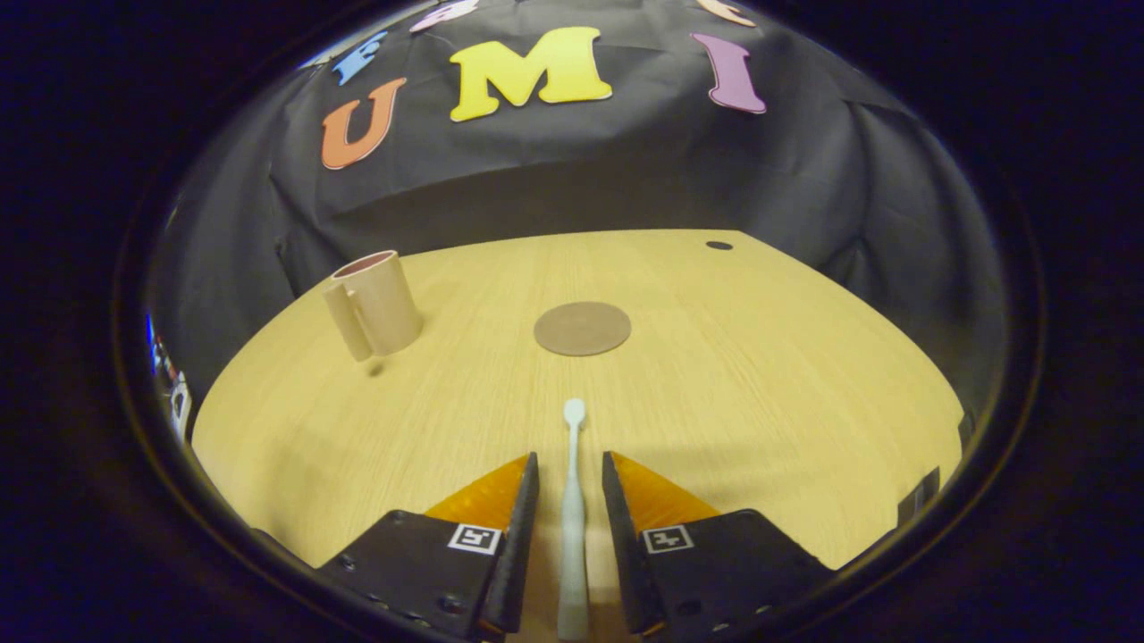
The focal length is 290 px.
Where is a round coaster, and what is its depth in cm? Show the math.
Pixel: (585, 327)
Edges: (534, 329), (630, 329)
Size in pixels = 630 - 534 = 96 px
Real size ≈ 9.6 cm
Distance from the camera = focal length * real size / size in pixels = 290 * 9.6 / 96 = 29.0 cm
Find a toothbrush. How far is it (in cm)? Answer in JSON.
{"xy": [574, 530], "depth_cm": 10.7}
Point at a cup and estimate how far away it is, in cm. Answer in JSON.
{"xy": [375, 313], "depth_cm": 22.4}
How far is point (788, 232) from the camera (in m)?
0.541
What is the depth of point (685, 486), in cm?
13.0
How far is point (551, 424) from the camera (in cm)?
18.0
